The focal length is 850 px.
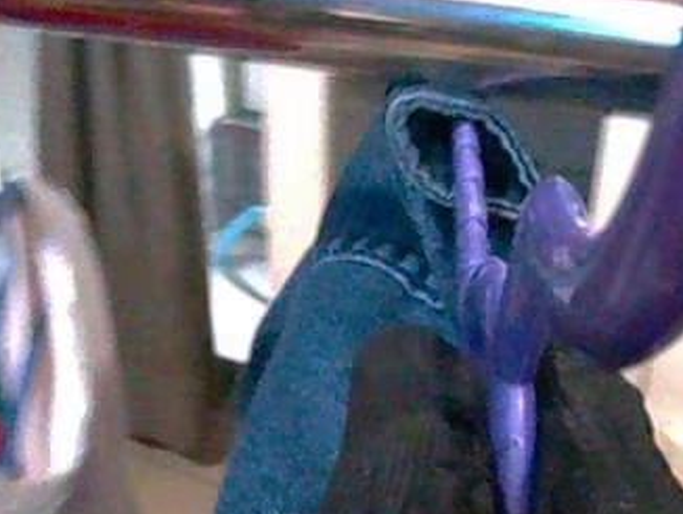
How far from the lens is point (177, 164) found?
1.132 metres

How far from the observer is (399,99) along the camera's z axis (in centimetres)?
14.7

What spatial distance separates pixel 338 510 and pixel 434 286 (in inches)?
3.19

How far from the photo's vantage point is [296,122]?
75.2 centimetres

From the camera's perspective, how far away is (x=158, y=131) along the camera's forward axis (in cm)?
110.8

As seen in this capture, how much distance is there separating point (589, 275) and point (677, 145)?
11 mm

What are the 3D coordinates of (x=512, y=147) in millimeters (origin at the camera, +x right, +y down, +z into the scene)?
(30, -19, 145)

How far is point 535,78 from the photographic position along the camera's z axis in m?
0.131

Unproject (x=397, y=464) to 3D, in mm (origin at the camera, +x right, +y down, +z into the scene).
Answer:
(4, 16, 66)

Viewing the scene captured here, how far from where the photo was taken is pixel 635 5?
0.122m

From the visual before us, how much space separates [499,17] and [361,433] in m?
0.080

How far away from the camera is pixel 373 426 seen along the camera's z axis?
71 mm

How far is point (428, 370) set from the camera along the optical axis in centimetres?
7.7

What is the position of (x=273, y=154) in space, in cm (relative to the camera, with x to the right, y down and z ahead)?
(-5.8, -9.0, 76.0)

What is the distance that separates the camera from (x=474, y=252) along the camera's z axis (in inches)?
4.58
